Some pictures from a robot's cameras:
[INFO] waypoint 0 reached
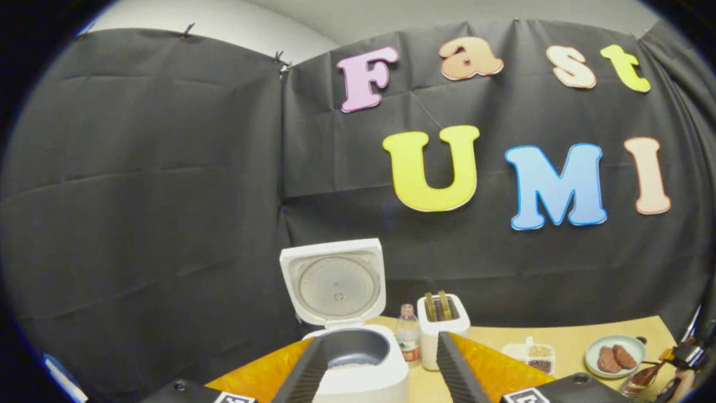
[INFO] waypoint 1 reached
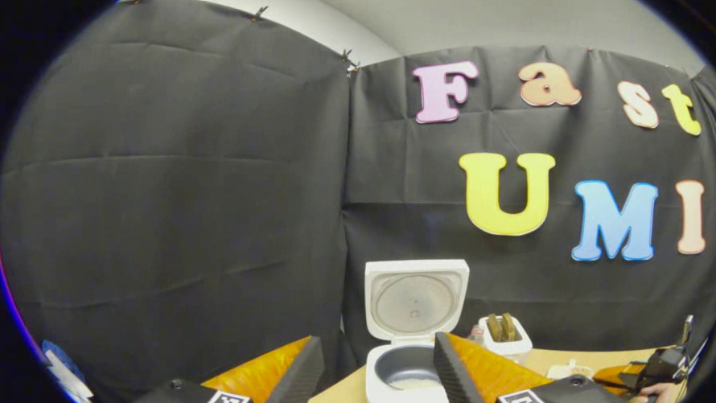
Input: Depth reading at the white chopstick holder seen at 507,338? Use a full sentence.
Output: Along the camera's viewing axis, the white chopstick holder seen at 507,338 is 53.4 centimetres out.
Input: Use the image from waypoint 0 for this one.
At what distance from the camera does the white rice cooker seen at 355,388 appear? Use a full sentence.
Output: From where the picture was taken, the white rice cooker seen at 355,388 is about 34.9 centimetres away.
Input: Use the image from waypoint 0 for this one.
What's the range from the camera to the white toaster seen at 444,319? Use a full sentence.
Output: The depth at the white toaster seen at 444,319 is 60.7 centimetres.
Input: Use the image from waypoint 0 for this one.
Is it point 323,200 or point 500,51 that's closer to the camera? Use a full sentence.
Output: When point 323,200 and point 500,51 are compared by distance to the camera, the closer is point 500,51.
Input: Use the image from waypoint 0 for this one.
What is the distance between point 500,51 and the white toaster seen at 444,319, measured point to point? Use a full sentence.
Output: Between point 500,51 and the white toaster seen at 444,319, the distance is 109.2 centimetres.
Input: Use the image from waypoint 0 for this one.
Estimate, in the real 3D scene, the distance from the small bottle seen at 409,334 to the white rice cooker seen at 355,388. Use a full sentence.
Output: The vector from the small bottle seen at 409,334 to the white rice cooker seen at 355,388 has a length of 28.1 centimetres.
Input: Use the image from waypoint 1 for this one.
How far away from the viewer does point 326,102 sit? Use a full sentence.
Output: Along the camera's viewing axis, point 326,102 is 116.7 centimetres out.
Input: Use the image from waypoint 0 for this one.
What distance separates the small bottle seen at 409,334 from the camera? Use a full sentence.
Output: Along the camera's viewing axis, the small bottle seen at 409,334 is 58.9 centimetres out.
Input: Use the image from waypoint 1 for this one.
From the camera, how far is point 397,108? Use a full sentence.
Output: Point 397,108 sits 113.0 centimetres from the camera.
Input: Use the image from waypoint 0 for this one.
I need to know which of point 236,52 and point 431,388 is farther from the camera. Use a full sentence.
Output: Comparing point 431,388 and point 236,52, the more distant object is point 236,52.
